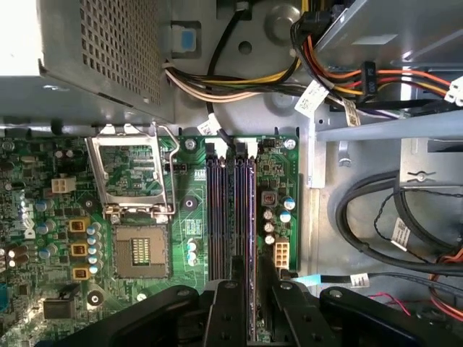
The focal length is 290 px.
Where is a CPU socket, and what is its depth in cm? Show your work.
Pixel: (138, 249)
Endpoints: (114, 251), (168, 251)
Size in pixels = 168 - 114 = 54 px
Physical size ~ 4.0 cm
Depth = focal length * physical size / size in pixels = 290 * 4.0 / 54 = 21.5 cm
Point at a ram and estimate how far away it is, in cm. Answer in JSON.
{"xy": [251, 217], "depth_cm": 19.4}
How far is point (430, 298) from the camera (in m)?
0.229
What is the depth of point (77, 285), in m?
0.217
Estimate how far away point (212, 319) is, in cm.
8.5
